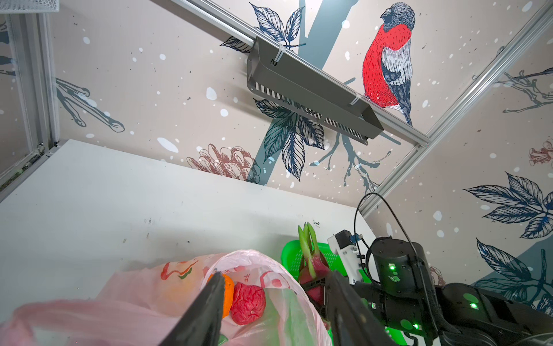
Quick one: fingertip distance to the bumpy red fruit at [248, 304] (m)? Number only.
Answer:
0.33
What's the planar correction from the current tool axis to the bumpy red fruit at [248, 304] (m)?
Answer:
left: 0.05 and down: 0.28
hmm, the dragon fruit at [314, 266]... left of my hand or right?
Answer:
right
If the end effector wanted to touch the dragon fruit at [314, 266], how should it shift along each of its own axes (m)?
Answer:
right: 0.08, down: 0.27 and forward: 0.22
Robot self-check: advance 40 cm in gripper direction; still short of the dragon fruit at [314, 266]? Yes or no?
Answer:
no
